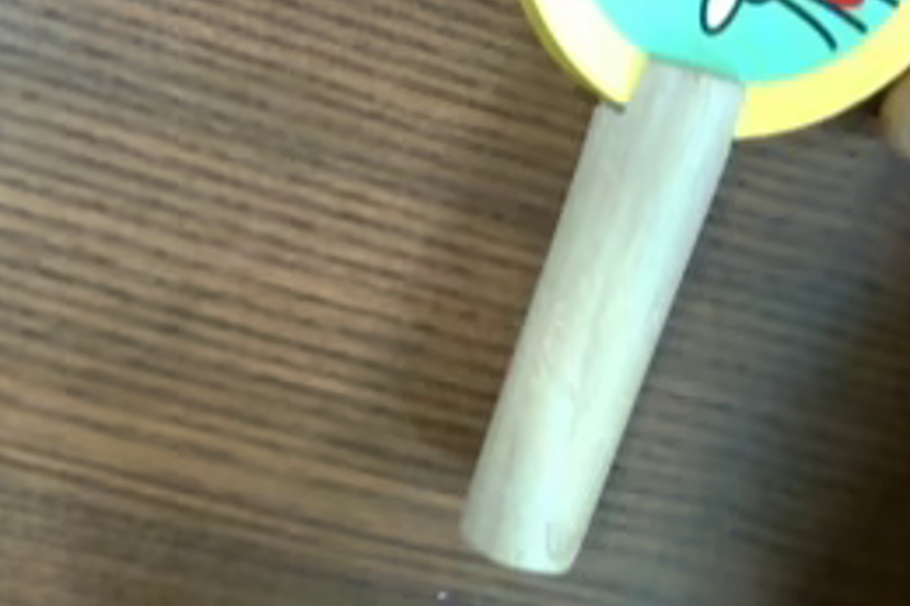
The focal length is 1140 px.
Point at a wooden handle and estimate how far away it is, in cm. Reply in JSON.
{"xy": [652, 166], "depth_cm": 11.9}
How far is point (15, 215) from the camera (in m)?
0.135
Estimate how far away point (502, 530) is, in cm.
13.4
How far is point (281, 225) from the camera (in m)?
0.136
